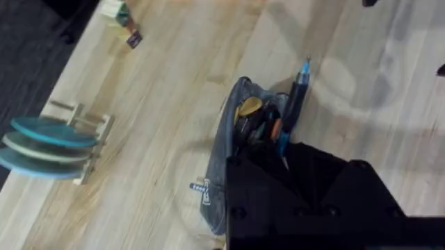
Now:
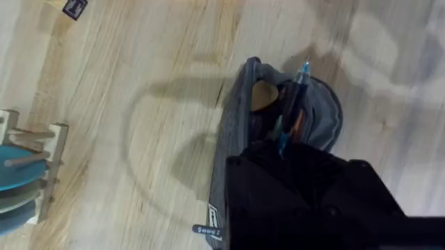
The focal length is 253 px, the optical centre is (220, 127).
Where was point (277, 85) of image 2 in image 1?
[262, 99]
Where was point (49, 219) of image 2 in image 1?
[87, 184]
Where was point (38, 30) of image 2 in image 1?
[107, 54]
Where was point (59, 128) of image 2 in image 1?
[109, 117]
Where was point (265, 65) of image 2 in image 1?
[254, 84]
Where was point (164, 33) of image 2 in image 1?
[189, 61]
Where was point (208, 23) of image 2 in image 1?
[220, 57]
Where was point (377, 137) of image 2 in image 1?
[339, 146]
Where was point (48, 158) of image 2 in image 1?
[97, 137]
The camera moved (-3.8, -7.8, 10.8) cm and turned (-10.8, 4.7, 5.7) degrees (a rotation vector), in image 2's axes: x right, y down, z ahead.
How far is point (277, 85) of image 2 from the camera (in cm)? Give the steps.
Match in image 1: (262, 99)
Lens distortion: small
Without the rotation = (262, 99) rotated by (10.8, -4.7, -5.7) degrees = (237, 46)
Disparity in x = 237 - 277 = -40 px
Pixels from centre = 237 - 220 = 17 px
Depth = (focal length * move right - pixels from centre * move ahead) / disparity = (253 * (-3.8) - 17 * 10.8) / (-40) = (-961.4 - 183.6) / (-40) = -1145 / (-40) = 28.6 cm
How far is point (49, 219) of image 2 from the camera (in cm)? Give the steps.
Match in image 1: (87, 184)
Lens distortion: small
Without the rotation = (87, 184) rotated by (10.8, -4.7, -5.7) degrees = (68, 151)
Disparity in y = 151 - 219 = -68 px
Pixels from centre = 151 - 127 = 24 px
Depth = (focal length * move down - pixels from centre * move ahead) / disparity = (253 * (-7.8) - 24 * 10.8) / (-68) = (-1973.4 - 259.2) / (-68) = -2232.6 / (-68) = 32.8 cm
